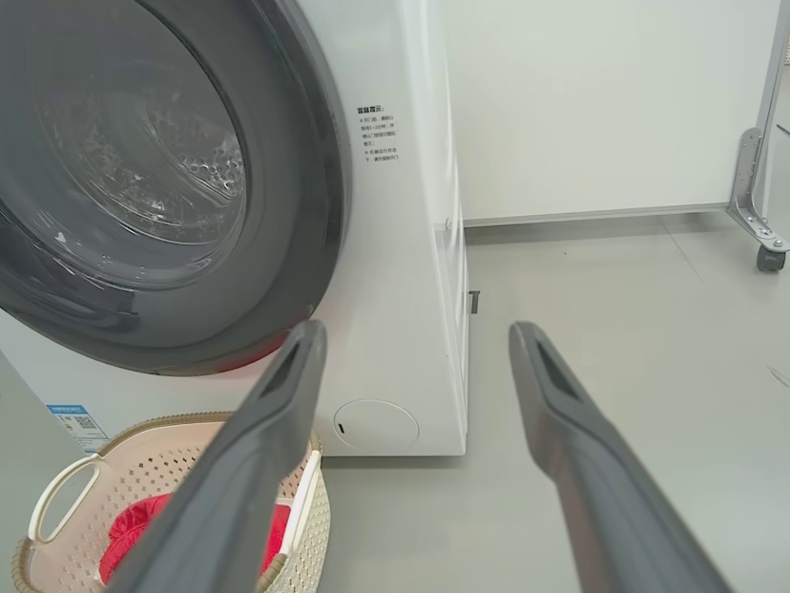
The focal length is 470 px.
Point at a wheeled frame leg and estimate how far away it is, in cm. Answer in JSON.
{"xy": [774, 246], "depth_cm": 81.2}
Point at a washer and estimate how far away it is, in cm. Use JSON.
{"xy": [151, 115], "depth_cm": 40.7}
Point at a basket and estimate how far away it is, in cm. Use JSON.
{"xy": [142, 463], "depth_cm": 56.0}
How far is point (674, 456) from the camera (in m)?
0.570
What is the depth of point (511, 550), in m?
0.507
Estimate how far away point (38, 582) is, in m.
0.411
